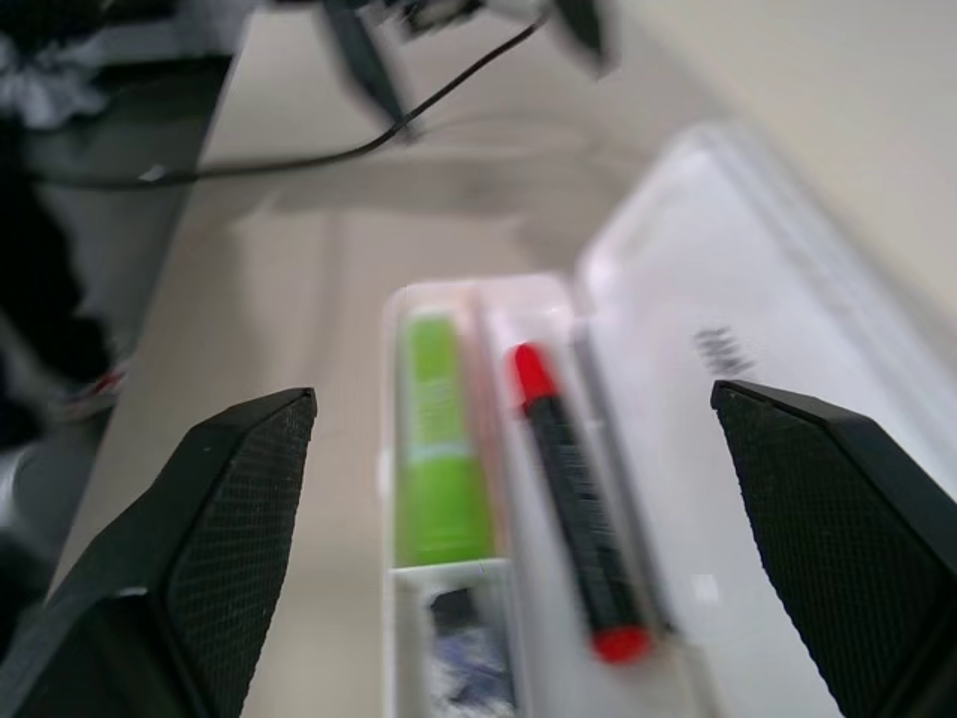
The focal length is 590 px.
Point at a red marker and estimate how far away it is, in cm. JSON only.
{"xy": [619, 634], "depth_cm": 16.9}
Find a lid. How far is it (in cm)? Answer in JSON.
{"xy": [766, 284], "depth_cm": 18.2}
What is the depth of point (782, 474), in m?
0.081
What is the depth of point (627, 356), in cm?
23.5
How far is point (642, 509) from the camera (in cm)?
20.5
